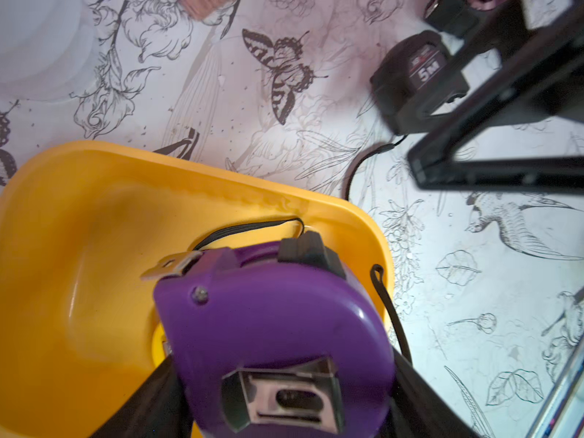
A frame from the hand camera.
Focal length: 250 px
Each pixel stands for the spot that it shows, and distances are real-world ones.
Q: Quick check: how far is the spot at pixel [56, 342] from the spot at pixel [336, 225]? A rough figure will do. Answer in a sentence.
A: The actual distance between the spot at pixel [56, 342] and the spot at pixel [336, 225] is close to 9in.
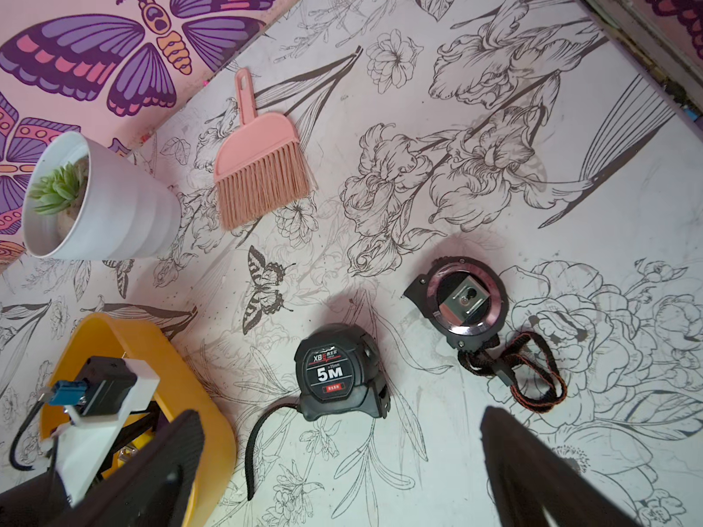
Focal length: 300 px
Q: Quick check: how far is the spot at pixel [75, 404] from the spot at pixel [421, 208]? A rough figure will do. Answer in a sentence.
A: The actual distance between the spot at pixel [75, 404] and the spot at pixel [421, 208] is close to 12in.
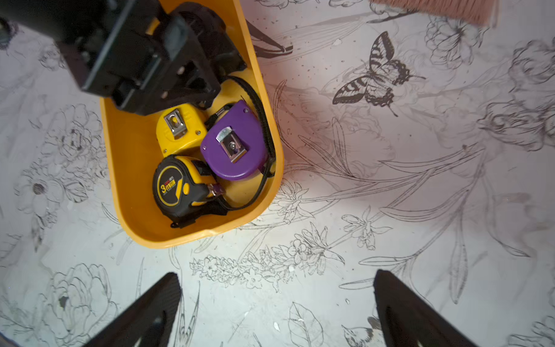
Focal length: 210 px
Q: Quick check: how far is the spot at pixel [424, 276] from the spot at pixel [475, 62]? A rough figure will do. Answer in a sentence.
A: The actual distance between the spot at pixel [424, 276] and the spot at pixel [475, 62] is close to 8in.
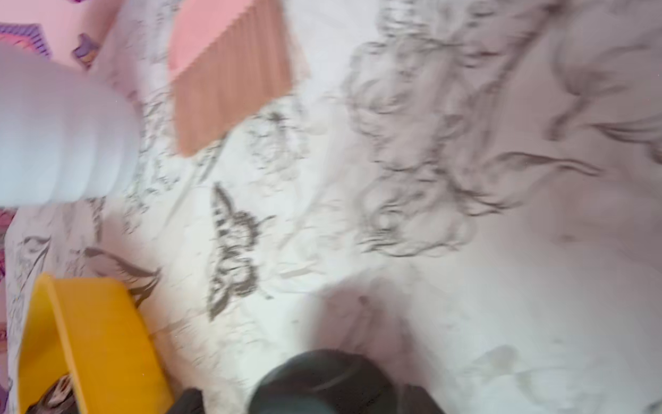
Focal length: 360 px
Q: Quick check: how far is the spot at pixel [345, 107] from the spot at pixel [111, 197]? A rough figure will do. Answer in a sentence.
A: The actual distance between the spot at pixel [345, 107] and the spot at pixel [111, 197] is close to 12in.
